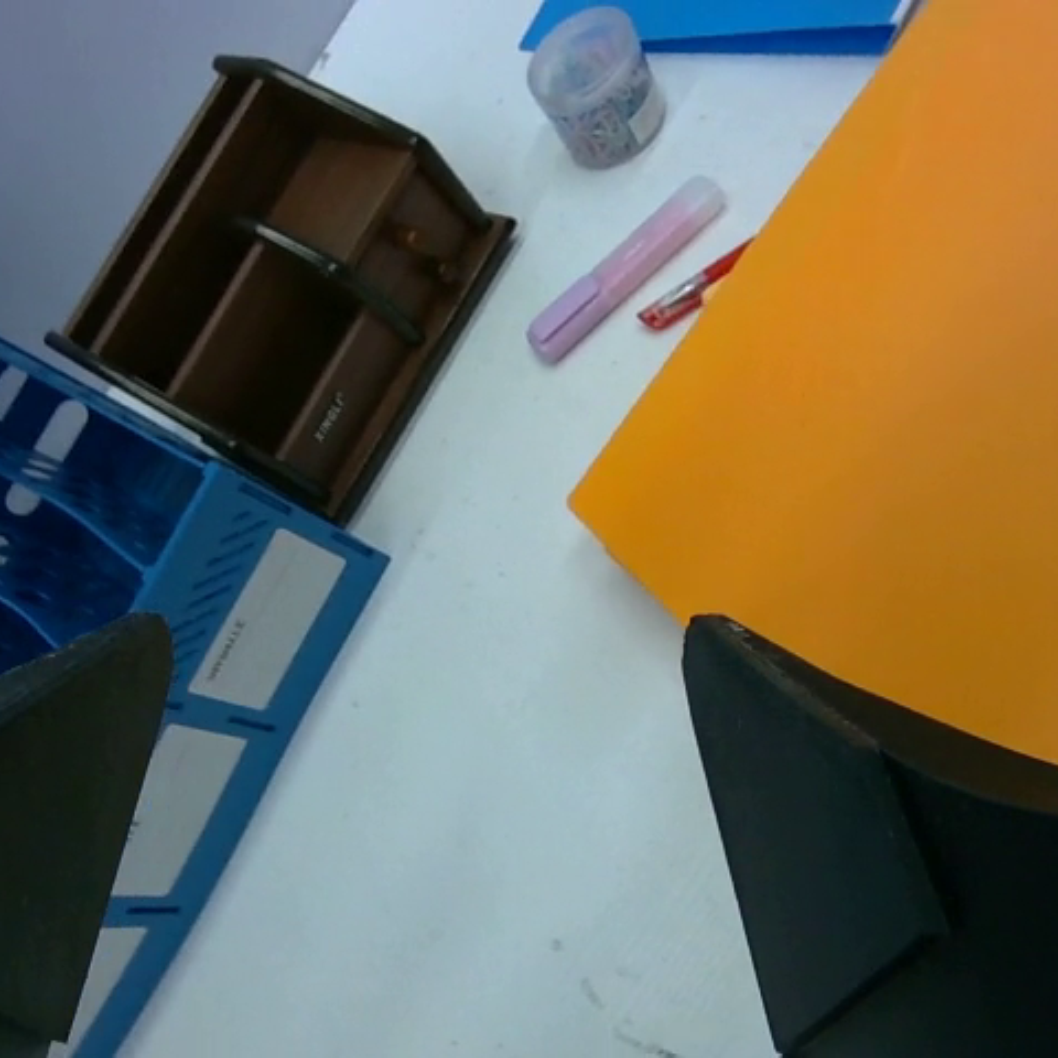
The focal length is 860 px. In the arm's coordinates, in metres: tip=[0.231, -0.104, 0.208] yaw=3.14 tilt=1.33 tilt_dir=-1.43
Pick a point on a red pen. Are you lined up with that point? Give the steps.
Red pen: at (660, 314)
Spot straight below the gripper: (742, 782)
Offset right in the picture ≈ -0.007 m
Offset up in the picture ≈ 0.219 m
Picture right, in the arm's axes = (cos(yaw), sin(yaw)) = (cos(3.14), sin(3.14)) = (-1.000, 0.002)
Picture up, in the arm's axes = (-sin(yaw), cos(yaw)) = (-0.002, -1.000)
Move = offset right × picture right + offset up × picture up = -0.007 × (-1.000, 0.002) + 0.219 × (-0.002, -1.000) = (0.007, -0.219) m
New position = tip + move = (0.231, -0.104) + (0.007, -0.219) = (0.238, -0.323) m
Length of the move = √(0.007² + (-0.219)²) = 0.219 m
Lined up (within 0.02 m)? 0.219 ≥ 0.02, so no
